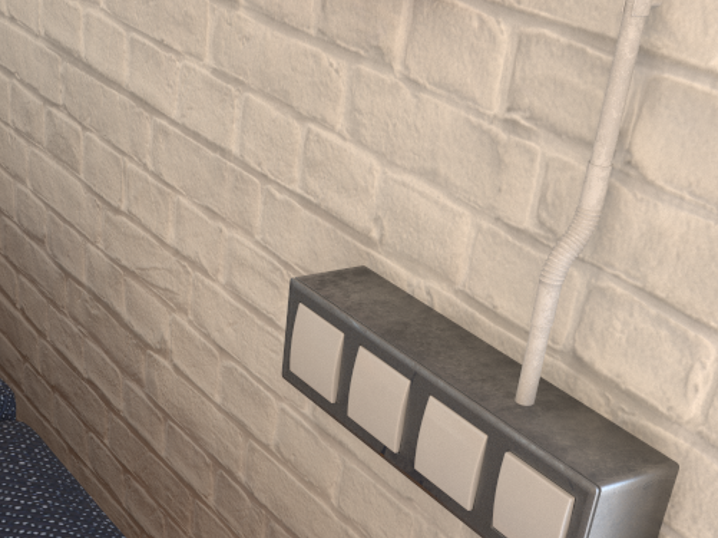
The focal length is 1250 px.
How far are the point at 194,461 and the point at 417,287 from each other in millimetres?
542

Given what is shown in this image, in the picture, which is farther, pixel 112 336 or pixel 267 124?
pixel 112 336

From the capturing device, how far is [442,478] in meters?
1.00

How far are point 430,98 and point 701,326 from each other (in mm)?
326

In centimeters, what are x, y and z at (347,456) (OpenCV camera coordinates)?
(-1, 19, 127)

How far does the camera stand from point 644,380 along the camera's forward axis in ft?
3.07

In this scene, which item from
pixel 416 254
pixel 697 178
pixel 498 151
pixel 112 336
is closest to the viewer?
pixel 697 178

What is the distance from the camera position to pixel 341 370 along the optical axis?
1113 mm

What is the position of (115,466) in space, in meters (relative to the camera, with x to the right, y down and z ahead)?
(-0.35, 0.28, 1.79)

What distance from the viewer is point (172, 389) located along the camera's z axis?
62.6 inches

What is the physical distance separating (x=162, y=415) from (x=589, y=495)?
0.86 metres

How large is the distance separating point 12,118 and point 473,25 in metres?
1.05

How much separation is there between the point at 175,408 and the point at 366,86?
58cm

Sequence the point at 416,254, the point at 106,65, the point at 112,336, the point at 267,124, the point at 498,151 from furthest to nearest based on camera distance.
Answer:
the point at 112,336, the point at 106,65, the point at 267,124, the point at 416,254, the point at 498,151

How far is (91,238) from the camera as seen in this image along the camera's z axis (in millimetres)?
1735

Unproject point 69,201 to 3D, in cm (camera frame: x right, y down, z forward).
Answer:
(-40, -9, 178)

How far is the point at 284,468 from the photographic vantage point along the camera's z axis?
1.38m

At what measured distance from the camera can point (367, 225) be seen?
1197 millimetres

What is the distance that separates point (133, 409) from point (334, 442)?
0.50 metres

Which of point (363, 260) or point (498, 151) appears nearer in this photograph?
point (498, 151)

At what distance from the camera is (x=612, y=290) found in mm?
955

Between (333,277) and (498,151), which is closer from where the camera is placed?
(498,151)

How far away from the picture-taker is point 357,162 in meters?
1.20
